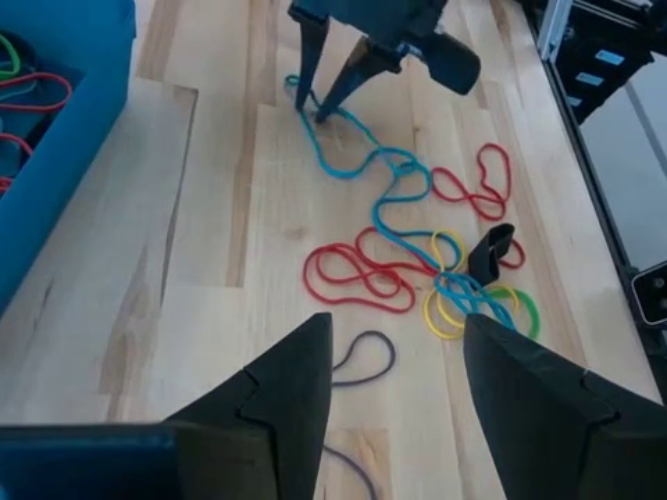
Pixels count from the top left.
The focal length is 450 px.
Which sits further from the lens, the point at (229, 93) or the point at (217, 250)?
the point at (229, 93)
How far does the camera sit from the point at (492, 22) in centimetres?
52.0 cm
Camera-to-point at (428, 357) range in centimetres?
28.8 cm
